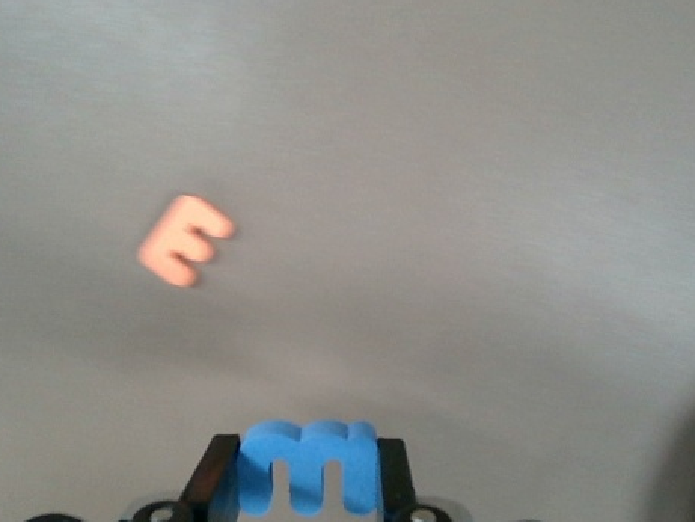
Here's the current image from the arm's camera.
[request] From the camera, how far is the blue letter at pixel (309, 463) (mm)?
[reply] 149 mm
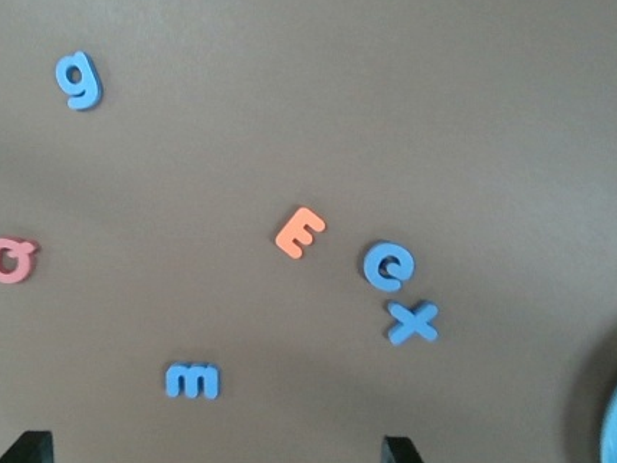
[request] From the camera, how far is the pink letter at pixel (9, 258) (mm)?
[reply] 371 mm
